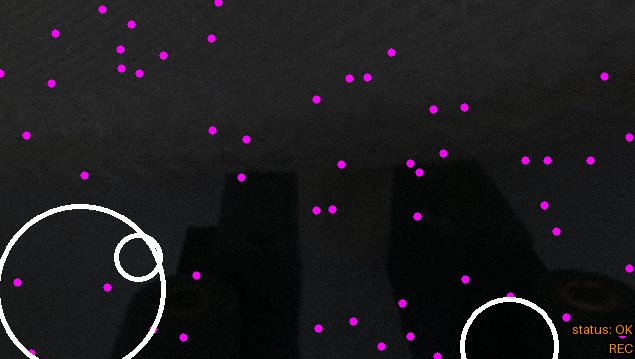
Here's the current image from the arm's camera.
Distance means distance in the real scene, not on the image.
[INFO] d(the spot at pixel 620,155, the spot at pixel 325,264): 81 millimeters
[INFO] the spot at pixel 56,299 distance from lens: 159 millimeters
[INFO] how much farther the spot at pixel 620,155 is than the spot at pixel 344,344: 28 millimeters
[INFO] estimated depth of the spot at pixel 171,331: 66 millimeters
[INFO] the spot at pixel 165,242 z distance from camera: 165 millimeters
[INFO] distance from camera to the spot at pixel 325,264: 165 millimeters
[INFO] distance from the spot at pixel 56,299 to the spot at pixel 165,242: 28 millimeters
